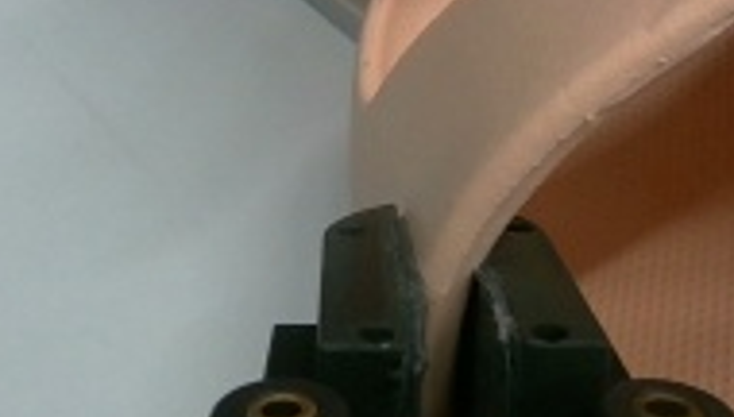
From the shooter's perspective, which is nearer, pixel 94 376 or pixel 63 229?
pixel 94 376

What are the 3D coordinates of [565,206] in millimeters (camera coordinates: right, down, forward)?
(40, 0, 170)

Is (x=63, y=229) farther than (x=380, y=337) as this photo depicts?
Yes

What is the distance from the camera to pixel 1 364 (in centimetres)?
19.7

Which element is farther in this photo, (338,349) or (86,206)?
(86,206)

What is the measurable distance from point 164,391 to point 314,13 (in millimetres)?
149

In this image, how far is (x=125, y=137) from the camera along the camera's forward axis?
251mm

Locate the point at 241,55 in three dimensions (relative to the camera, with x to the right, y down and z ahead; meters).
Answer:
(-0.041, -0.049, 0.274)

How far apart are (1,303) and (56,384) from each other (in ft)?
0.107

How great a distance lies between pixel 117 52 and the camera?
0.926 ft

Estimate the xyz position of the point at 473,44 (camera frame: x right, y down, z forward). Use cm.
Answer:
(1.3, -2.1, 10.9)

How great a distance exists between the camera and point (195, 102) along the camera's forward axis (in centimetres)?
25.9

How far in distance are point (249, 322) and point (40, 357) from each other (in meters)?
0.051

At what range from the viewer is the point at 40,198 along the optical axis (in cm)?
23.6

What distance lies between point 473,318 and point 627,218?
9.2 cm

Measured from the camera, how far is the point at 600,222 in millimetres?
170

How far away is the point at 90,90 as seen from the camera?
268mm

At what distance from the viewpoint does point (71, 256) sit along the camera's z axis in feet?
0.719

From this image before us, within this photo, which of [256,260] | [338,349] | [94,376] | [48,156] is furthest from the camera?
[48,156]

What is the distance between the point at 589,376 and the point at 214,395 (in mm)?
126

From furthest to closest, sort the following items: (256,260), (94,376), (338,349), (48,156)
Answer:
(48,156), (256,260), (94,376), (338,349)

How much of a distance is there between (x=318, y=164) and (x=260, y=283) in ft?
0.142

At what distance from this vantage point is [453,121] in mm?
102
